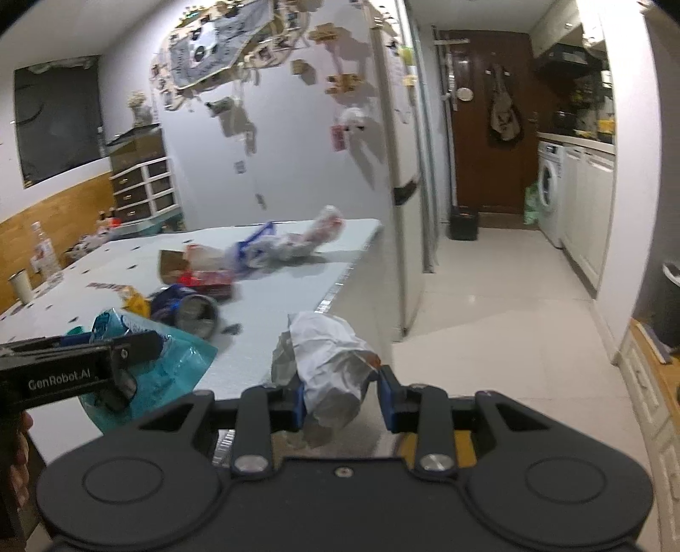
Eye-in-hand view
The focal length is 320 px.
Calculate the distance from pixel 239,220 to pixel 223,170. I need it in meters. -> 0.260 meters.
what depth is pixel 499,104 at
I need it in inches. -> 93.6 inches.
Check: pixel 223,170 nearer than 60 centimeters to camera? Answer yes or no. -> No.
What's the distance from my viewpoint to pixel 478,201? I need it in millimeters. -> 2945 millimeters.
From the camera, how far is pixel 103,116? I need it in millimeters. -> 1365 millimeters.
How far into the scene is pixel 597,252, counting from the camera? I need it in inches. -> 54.3 inches.
